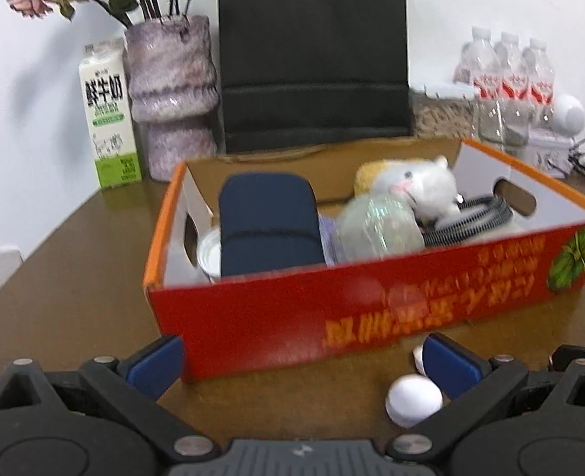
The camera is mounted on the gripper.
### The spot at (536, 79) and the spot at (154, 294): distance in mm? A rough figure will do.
The estimated distance from the spot at (154, 294) to the spot at (536, 79) is 663 millimetres.

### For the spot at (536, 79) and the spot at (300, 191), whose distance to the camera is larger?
As for the spot at (536, 79) and the spot at (300, 191), the farther away is the spot at (536, 79).

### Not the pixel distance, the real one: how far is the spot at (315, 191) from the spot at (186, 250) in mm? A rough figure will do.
The distance separating the spot at (315, 191) and the spot at (186, 250) is roughly 186 millimetres.

